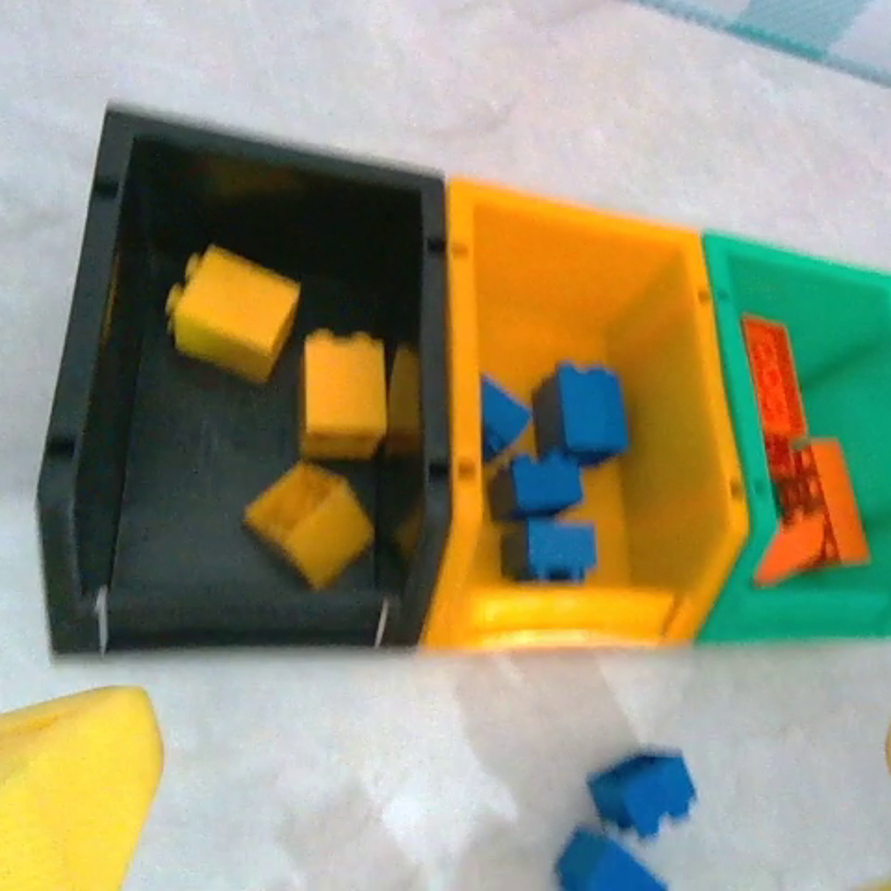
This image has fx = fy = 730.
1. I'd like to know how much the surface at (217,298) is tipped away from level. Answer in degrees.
0 degrees
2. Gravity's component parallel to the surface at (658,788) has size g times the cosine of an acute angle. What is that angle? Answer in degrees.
86 degrees
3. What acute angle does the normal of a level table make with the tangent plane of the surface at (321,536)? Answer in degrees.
51 degrees
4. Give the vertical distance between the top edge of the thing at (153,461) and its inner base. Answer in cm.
8 centimetres
